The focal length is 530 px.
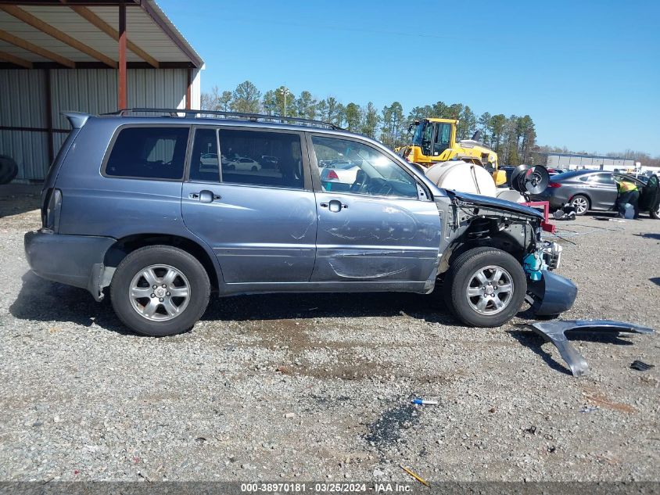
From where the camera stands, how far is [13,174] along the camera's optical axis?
17.8 metres

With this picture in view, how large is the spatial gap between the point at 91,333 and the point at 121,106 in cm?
698

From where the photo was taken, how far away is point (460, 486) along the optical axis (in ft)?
9.59

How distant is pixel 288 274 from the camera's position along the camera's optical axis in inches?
194

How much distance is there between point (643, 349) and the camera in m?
5.03

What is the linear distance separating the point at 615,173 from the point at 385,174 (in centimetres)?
1462

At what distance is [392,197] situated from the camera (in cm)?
509

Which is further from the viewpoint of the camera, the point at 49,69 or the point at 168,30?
the point at 49,69

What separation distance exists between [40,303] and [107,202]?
68.5 inches

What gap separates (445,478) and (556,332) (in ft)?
8.11

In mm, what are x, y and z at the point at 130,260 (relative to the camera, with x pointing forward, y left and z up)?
(4607, 1716, -114)

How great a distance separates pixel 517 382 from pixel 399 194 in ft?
6.54

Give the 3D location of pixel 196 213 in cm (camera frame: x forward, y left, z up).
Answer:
(466, 116, 29)

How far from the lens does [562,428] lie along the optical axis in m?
3.55

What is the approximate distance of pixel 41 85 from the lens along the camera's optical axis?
730 inches

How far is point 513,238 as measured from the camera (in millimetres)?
5721

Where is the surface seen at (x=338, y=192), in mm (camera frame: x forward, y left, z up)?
(4949, -84, 507)

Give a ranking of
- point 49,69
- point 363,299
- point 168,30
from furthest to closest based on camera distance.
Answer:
point 49,69 > point 168,30 > point 363,299

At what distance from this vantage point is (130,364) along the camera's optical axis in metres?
4.21

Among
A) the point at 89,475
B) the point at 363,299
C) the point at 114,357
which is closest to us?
the point at 89,475

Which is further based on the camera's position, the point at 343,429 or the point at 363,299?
the point at 363,299

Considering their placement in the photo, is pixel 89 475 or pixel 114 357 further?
pixel 114 357

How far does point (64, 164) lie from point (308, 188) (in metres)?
2.12
